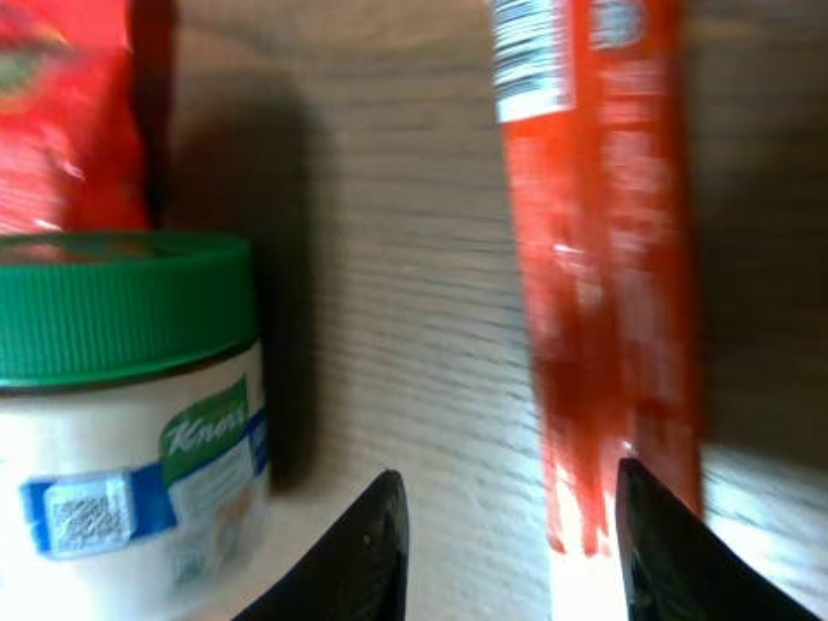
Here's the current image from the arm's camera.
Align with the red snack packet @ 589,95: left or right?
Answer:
right
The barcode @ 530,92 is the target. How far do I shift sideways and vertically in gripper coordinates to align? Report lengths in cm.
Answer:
right by 0.6 cm, up by 6.5 cm
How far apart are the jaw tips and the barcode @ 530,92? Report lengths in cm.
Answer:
around 7.1 cm
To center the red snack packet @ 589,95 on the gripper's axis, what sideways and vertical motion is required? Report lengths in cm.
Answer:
right by 1.5 cm, up by 6.5 cm
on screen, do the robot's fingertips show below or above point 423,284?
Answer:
below
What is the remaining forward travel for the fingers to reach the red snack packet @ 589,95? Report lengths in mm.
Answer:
around 25 mm
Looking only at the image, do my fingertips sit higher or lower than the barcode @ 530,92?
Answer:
lower
